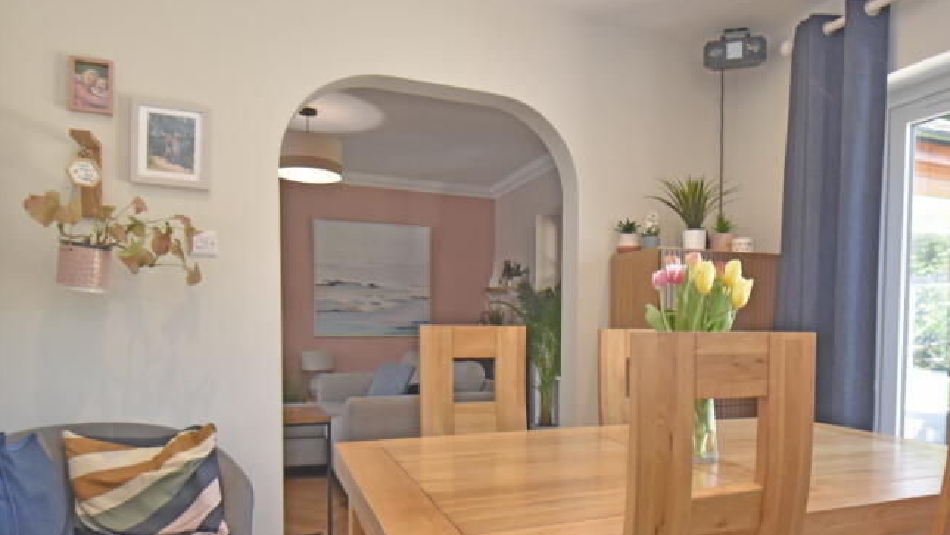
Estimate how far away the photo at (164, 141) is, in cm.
209.5
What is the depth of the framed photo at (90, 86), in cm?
199.9
